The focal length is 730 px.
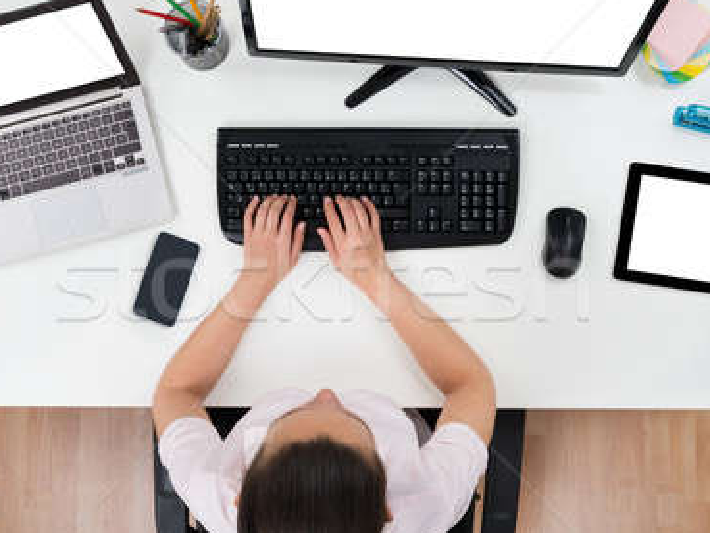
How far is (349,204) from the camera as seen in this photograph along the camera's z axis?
110cm

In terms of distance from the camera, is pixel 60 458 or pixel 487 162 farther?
pixel 60 458

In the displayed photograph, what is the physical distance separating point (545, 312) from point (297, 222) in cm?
40

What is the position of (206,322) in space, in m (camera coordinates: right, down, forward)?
(-0.22, 0.08, 1.08)

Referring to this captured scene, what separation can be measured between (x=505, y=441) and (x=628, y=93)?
0.57 m

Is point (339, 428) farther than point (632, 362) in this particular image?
No

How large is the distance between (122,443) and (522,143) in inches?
45.0

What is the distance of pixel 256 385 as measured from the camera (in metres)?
1.11

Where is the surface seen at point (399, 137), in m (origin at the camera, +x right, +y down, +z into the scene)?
(0.07, -0.20, 1.11)

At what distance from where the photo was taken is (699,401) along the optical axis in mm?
1111

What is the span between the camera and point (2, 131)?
3.54 ft

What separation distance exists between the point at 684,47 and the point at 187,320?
33.3 inches

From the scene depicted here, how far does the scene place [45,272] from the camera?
1.10m

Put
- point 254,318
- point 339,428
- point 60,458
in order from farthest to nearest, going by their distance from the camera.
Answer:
point 60,458 > point 254,318 > point 339,428

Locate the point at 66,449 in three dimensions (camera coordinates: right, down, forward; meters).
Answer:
(-0.68, 0.43, 1.68)

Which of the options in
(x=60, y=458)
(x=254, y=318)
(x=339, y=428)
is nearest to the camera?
(x=339, y=428)

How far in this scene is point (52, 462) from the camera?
1672 mm

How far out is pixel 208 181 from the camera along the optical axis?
1.12m

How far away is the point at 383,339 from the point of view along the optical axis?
1111 millimetres

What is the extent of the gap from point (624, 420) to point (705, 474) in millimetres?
226

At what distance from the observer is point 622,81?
45.0 inches

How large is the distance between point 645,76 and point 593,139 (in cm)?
13

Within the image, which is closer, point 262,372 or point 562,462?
point 262,372
